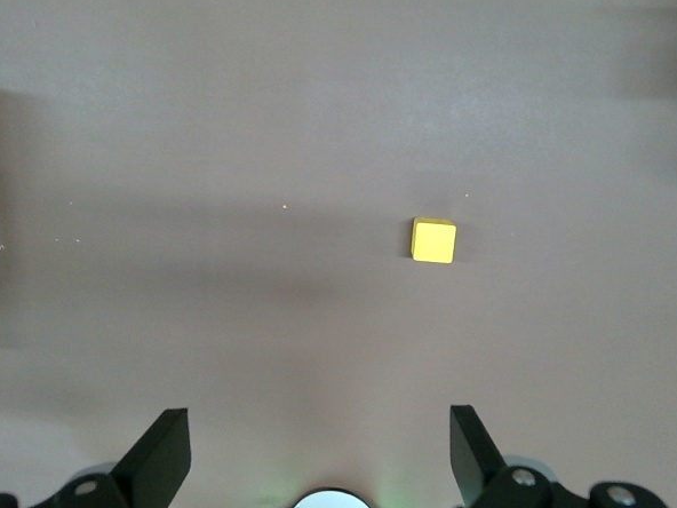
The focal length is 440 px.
i need the depth for the spot at pixel <193, 262>
I need it in mm. No need to be exact. Just the number.
=> 647
Estimate the camera's range to the spot at pixel <194, 38>. I need it in mm. No need to be exact. Just the number.
=> 575
The spot at pixel <186, 372> and the spot at pixel <586, 120>: which one is nearer to the camera?
=> spot at pixel <586, 120>
